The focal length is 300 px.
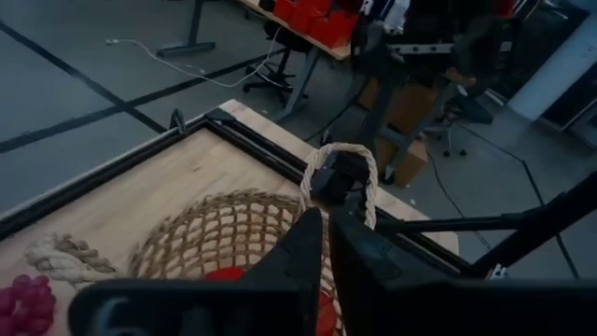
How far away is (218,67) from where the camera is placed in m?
3.10

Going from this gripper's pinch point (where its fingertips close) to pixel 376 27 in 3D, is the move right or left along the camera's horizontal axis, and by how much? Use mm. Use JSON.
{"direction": "right", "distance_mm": 85}

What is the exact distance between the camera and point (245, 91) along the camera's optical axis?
2.92 m

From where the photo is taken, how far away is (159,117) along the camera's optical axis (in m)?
2.16

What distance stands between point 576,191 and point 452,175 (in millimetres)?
2606

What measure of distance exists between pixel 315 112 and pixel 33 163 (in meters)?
2.23

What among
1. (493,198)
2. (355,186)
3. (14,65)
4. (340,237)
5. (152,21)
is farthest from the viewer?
(152,21)

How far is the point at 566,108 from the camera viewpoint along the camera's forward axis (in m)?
4.27

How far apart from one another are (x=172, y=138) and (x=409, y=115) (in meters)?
1.83

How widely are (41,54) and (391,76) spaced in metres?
2.76

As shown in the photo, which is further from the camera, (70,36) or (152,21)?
(152,21)

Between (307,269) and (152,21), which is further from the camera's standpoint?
(152,21)

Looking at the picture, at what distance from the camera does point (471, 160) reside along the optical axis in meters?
3.30

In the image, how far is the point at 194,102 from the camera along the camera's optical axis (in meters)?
2.46

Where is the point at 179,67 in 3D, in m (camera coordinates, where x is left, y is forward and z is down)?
(1.127, 2.793, -0.961)

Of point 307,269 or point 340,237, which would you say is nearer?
point 307,269

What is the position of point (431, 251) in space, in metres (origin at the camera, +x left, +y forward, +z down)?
(-0.305, 0.701, 0.187)

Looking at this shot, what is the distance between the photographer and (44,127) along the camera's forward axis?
169.3 centimetres

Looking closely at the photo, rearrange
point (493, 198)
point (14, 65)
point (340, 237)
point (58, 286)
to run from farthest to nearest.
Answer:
point (493, 198)
point (14, 65)
point (58, 286)
point (340, 237)

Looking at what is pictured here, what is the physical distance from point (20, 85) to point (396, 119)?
2.49 metres

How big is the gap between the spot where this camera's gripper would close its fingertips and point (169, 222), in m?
0.25

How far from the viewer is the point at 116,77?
2315 millimetres

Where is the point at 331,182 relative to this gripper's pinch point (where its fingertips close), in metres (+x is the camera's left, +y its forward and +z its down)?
(-0.060, 0.576, 0.007)

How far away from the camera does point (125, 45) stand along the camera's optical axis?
8.928 feet

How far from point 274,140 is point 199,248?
0.49 metres

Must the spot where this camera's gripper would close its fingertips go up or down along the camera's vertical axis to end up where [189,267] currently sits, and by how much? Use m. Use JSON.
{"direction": "down", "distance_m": 0.114}

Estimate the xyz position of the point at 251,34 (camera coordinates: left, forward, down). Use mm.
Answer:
(681, 4149, -1890)
